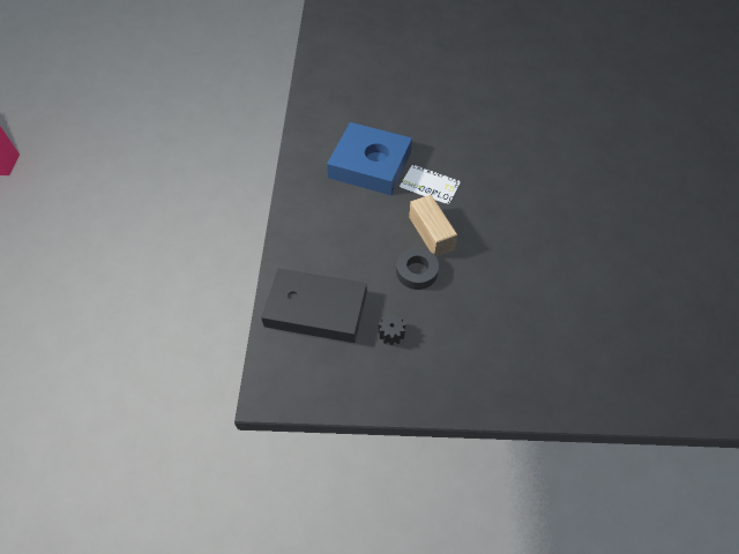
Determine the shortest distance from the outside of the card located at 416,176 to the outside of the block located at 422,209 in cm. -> 2.5
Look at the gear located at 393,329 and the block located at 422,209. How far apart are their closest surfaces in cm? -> 12.3
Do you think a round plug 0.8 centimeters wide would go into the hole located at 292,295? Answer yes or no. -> Yes
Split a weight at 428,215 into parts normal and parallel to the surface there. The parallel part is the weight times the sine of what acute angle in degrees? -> 1
